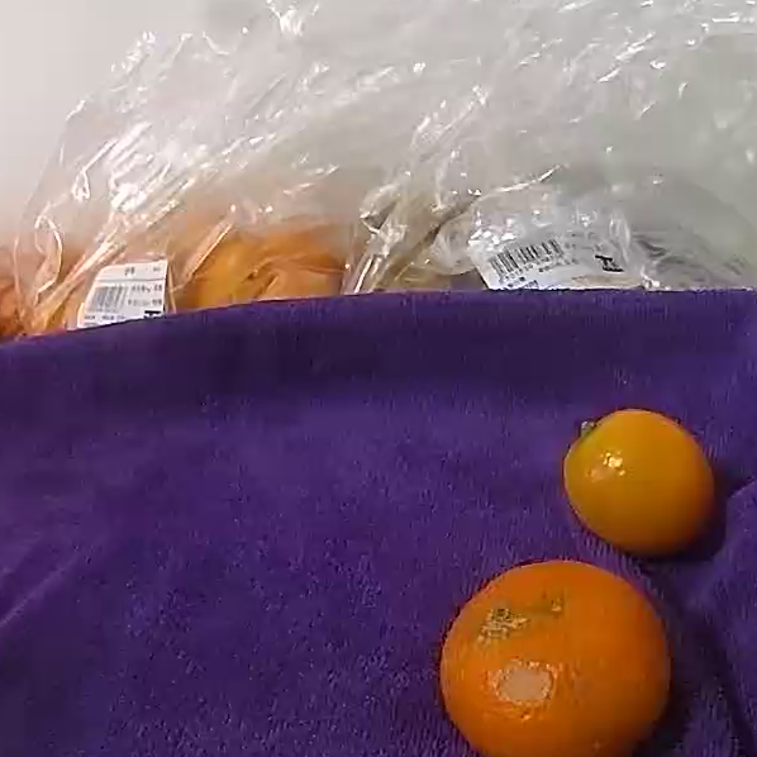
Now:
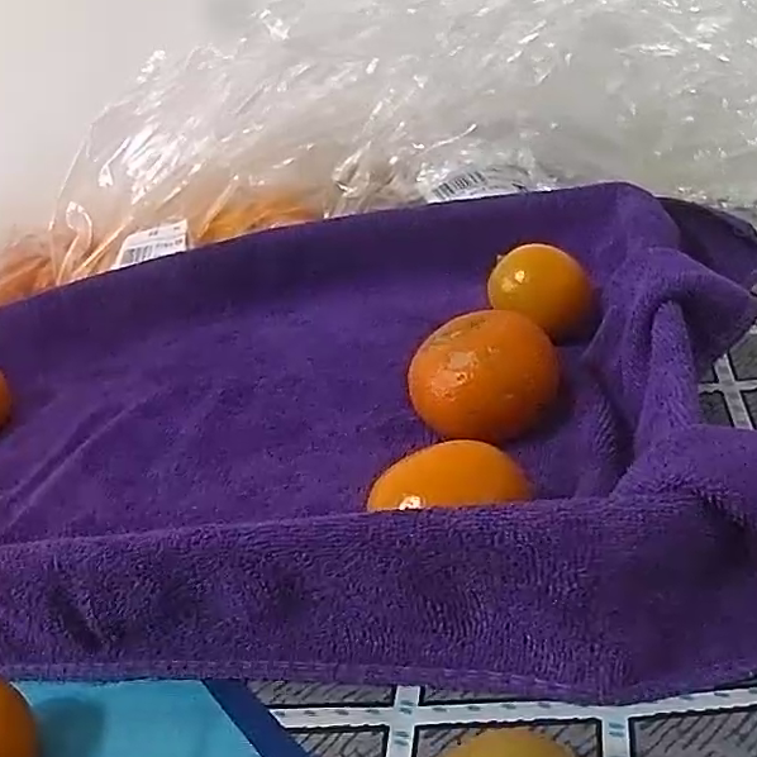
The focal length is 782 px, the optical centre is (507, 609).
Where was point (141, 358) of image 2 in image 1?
[96, 464]
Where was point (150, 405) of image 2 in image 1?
[92, 566]
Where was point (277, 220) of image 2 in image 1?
[279, 282]
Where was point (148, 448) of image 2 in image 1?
[83, 652]
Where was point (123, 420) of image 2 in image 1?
[58, 585]
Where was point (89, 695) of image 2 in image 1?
out of view
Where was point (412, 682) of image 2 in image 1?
out of view
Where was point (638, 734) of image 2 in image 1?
out of view
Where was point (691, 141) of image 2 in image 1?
out of view
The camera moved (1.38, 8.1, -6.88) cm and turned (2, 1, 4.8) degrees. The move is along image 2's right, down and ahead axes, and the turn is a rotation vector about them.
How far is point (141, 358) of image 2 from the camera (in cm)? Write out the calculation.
Match in image 1: (96, 464)
Lens distortion: too large to triangulate
Depth: about 30.3 cm
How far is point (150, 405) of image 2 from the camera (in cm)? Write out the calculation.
Match in image 1: (92, 566)
Lens distortion: too large to triangulate
Depth: about 26.4 cm
